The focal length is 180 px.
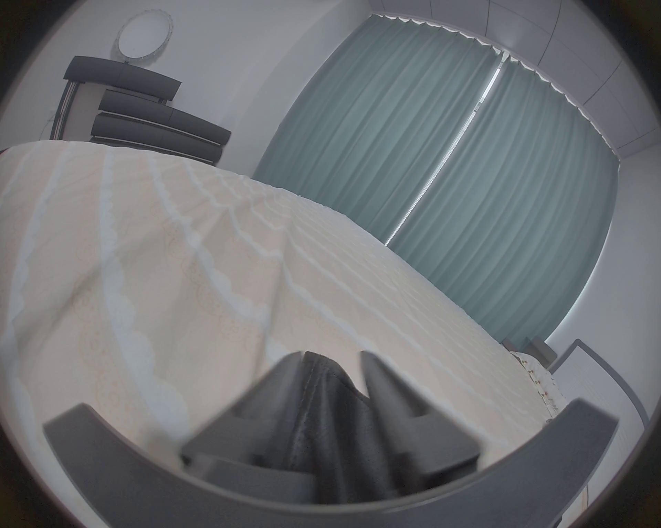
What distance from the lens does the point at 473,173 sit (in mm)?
1038

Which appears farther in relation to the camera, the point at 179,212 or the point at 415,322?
the point at 415,322

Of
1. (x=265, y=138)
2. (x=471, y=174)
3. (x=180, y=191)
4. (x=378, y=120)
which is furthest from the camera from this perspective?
(x=265, y=138)

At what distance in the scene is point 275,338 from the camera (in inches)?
4.36

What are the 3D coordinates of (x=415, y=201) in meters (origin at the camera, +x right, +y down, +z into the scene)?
(0.660, -0.494, 1.274)

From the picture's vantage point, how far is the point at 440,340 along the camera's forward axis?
0.27m

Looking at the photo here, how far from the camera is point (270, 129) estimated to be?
5.405 feet

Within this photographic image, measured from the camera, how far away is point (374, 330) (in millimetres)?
187

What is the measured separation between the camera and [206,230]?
0.16m

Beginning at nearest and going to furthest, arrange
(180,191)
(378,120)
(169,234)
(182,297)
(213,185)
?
(182,297), (169,234), (180,191), (213,185), (378,120)

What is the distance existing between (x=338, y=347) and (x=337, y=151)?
69.37 inches

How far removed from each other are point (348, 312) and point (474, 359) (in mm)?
335

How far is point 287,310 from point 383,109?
72.74 inches

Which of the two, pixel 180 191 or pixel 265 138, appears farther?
pixel 265 138

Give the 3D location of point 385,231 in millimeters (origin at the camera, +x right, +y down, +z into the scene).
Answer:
(446, -263, 1395)

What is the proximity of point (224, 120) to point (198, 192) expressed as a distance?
1.82 m

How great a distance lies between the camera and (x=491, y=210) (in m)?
1.02

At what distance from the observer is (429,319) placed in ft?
1.09

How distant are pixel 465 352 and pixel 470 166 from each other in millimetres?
1434

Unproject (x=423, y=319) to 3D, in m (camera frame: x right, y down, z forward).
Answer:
(0.175, 0.105, 0.306)

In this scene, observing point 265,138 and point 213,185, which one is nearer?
point 213,185

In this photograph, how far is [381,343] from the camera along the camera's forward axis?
0.567ft

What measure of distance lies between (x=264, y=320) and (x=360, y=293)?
157 millimetres
